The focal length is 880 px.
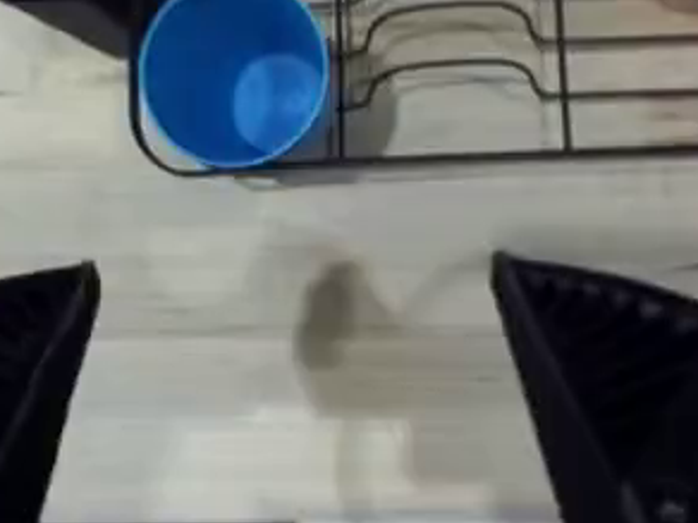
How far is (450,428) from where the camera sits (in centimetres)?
44.2

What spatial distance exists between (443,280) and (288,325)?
3.24 inches

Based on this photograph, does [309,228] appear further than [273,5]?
Yes

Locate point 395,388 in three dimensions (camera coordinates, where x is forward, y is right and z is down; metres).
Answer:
(0.446, 0.022, 0.063)

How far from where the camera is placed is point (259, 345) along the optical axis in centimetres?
45.2

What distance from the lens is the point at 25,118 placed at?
470 millimetres

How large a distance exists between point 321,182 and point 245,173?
40 mm

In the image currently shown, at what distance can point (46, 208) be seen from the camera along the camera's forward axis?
46.6 cm

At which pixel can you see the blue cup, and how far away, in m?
[233,68], 0.419 m

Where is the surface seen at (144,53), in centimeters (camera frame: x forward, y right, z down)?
(34.4, -8.3, -8.4)

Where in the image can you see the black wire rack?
(558, 154)

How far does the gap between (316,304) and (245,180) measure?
76 mm

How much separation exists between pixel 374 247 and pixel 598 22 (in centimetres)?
16.2

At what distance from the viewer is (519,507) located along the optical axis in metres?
0.438

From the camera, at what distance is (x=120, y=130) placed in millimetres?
465

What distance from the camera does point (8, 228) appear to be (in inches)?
18.40

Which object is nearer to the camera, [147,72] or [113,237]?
[147,72]

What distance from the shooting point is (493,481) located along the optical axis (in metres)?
0.439

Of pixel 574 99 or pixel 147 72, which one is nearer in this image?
pixel 147 72
